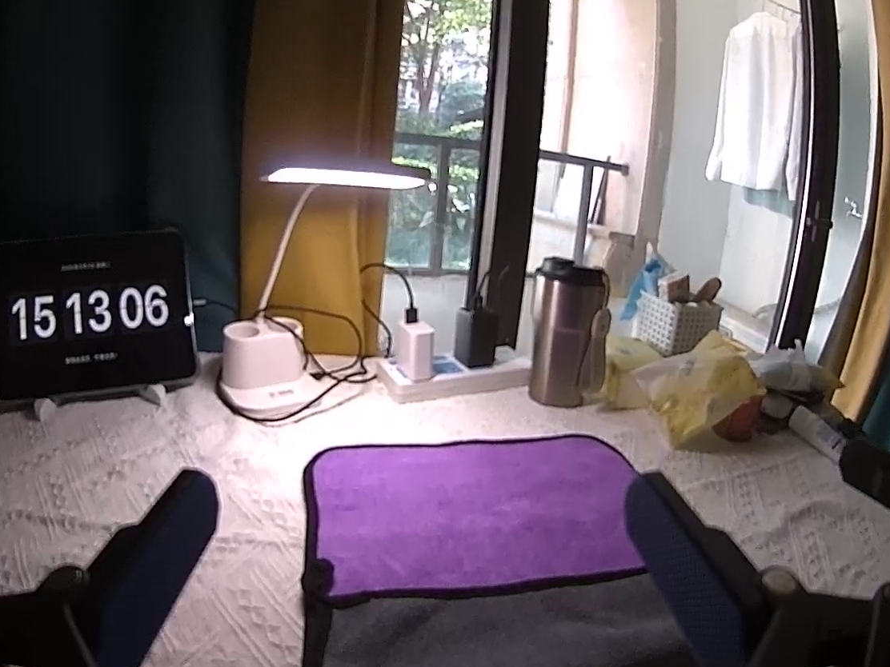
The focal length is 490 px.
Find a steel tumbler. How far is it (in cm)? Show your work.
Pixel: (568, 333)
Edge pixels: (534, 331), (606, 334)
Span in pixels = √((606 - 534)² + (334 - 331)²) = 72 px
Physical span ≈ 8.2 cm
Depth = focal length · physical span / span in pixels = 490 · 8.2 / 72 = 55.8 cm
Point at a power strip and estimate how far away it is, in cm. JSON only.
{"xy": [444, 373], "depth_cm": 57.3}
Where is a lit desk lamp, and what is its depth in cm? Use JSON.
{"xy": [268, 381], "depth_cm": 52.6}
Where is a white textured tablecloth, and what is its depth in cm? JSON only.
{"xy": [44, 541], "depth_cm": 25.8}
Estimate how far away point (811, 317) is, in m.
0.957
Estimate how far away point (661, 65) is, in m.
1.948
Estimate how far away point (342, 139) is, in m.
0.482
